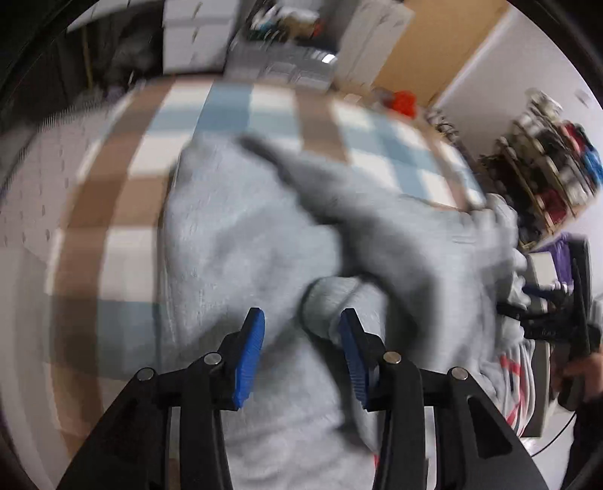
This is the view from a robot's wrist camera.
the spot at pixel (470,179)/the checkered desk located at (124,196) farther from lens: spot at pixel (470,179)
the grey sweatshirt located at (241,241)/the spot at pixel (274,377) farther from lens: grey sweatshirt located at (241,241)
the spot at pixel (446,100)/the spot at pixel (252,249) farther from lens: spot at pixel (446,100)
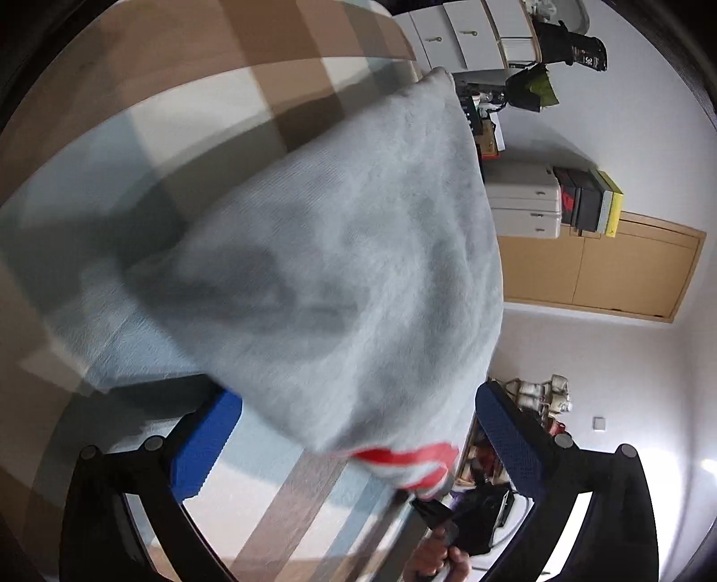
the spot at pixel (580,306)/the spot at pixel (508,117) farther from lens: spot at pixel (580,306)
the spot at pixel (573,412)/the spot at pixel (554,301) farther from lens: spot at pixel (554,301)
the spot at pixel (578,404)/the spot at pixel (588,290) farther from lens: spot at pixel (588,290)
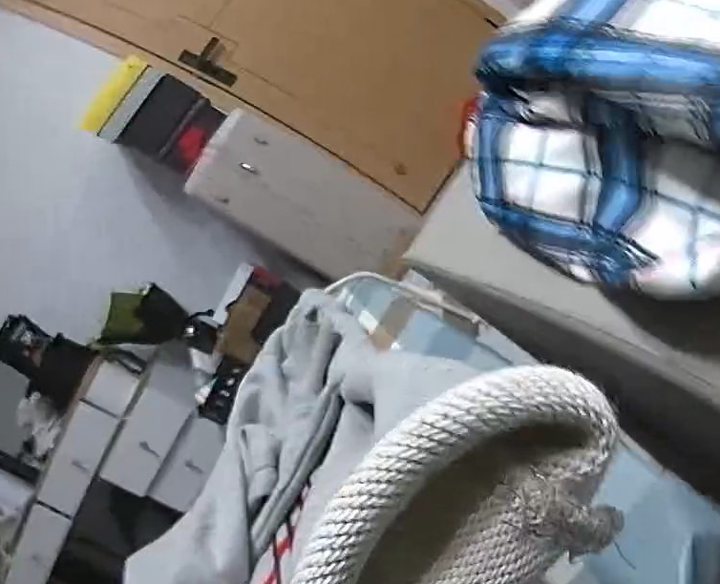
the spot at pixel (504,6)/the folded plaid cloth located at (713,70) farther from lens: spot at pixel (504,6)
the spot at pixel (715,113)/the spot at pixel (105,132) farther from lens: spot at pixel (105,132)
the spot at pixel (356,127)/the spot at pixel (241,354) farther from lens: spot at pixel (356,127)
